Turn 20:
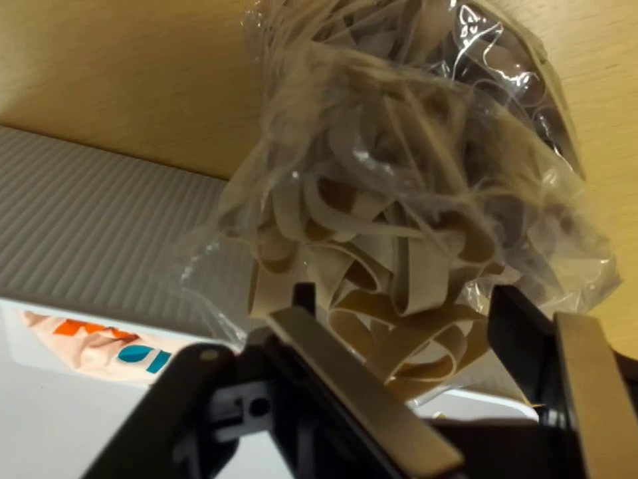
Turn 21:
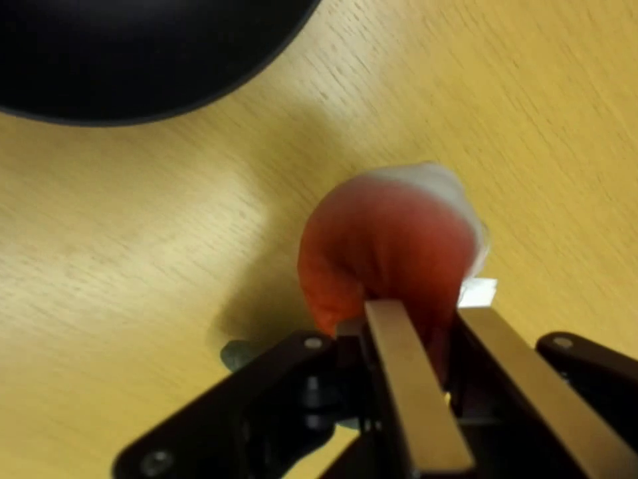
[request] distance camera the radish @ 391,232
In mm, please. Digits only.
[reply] 146
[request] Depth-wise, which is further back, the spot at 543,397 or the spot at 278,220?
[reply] spot at 278,220
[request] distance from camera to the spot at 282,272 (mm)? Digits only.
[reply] 273
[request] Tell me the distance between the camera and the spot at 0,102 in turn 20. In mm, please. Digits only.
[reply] 328
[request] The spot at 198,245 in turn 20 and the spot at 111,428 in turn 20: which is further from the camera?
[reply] spot at 111,428 in turn 20
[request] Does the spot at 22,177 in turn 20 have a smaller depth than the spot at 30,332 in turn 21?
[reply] no
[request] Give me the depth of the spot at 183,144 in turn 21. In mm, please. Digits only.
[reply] 232
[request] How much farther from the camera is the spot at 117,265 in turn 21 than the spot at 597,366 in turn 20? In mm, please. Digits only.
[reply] 144
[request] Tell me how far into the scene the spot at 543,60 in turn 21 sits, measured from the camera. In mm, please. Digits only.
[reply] 260
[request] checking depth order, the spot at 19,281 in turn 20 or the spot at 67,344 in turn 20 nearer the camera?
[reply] spot at 19,281 in turn 20
